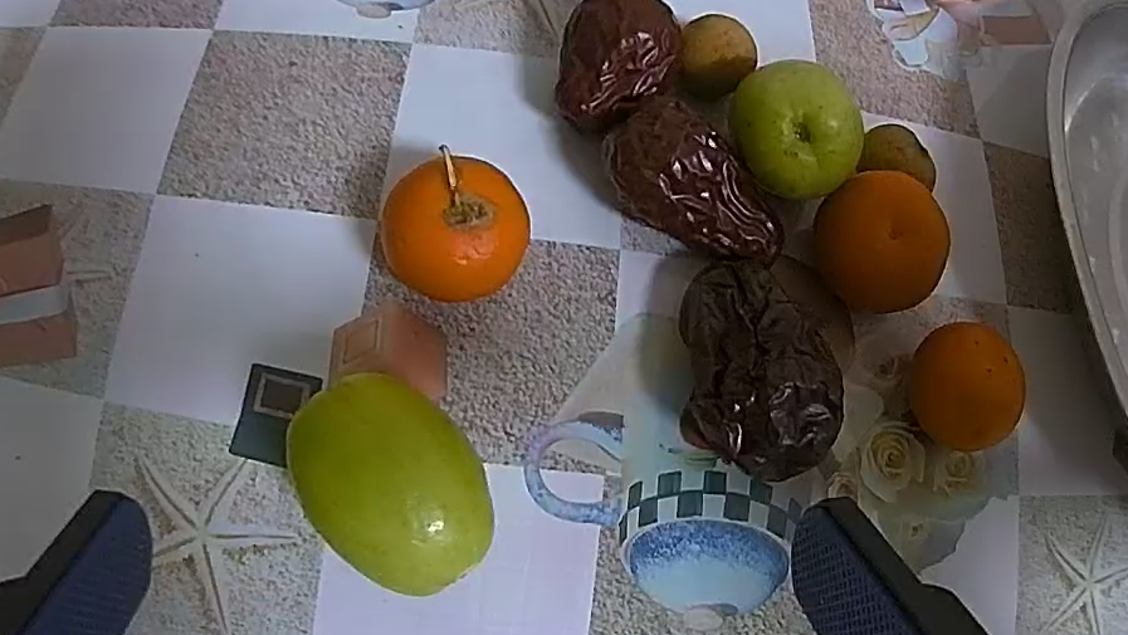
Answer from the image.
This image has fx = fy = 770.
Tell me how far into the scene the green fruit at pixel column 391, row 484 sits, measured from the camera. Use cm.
approximately 15.1 cm

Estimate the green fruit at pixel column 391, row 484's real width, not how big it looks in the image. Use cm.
approximately 4.9 cm

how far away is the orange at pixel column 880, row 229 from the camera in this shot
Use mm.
approximately 180 mm

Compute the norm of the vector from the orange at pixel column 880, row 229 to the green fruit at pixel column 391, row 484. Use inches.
approximately 5.4 in

